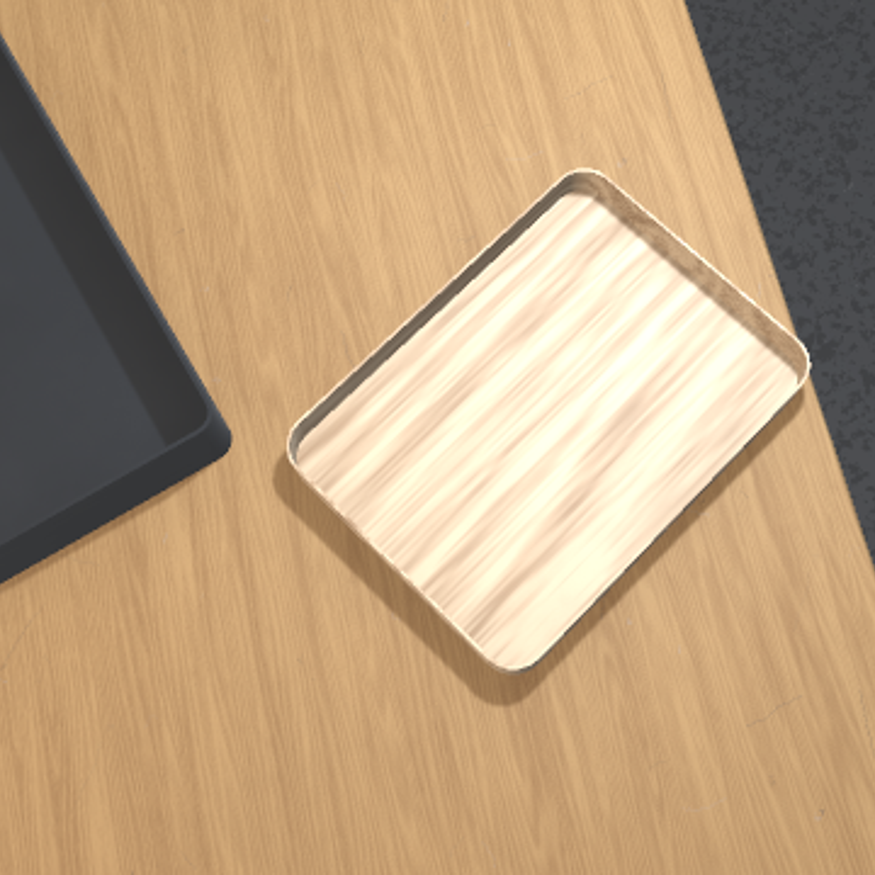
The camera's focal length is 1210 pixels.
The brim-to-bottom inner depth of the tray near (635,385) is 2.3 cm.
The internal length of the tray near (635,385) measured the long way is 24.5 cm.
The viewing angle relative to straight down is 17 degrees.
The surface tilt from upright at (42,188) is 90 degrees.
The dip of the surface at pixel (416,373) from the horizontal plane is 0 degrees.
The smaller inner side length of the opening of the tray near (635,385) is 18.1 cm.
